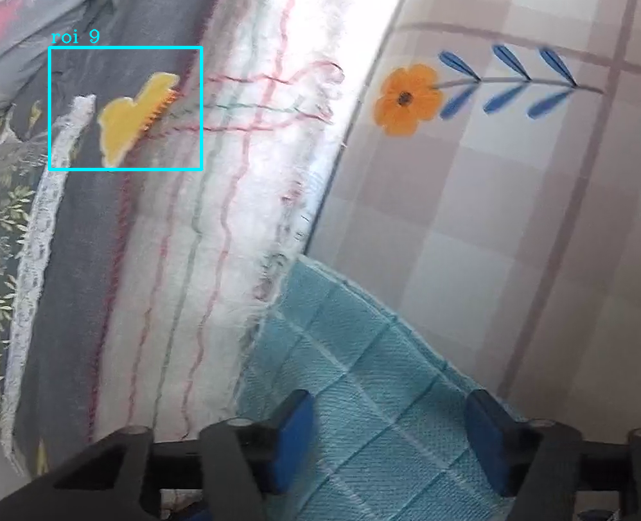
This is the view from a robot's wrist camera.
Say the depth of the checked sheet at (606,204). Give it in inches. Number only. 5.9
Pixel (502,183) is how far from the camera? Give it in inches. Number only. 6.9
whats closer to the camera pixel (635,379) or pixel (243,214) pixel (635,379)
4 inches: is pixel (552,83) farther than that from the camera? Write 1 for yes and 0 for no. 1
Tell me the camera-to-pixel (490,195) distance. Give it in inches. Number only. 7.0
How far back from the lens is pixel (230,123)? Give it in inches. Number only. 7.5
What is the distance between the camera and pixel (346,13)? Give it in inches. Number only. 7.3
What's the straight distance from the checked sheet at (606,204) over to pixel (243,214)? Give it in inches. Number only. 5.5
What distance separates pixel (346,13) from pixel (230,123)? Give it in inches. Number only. 2.6
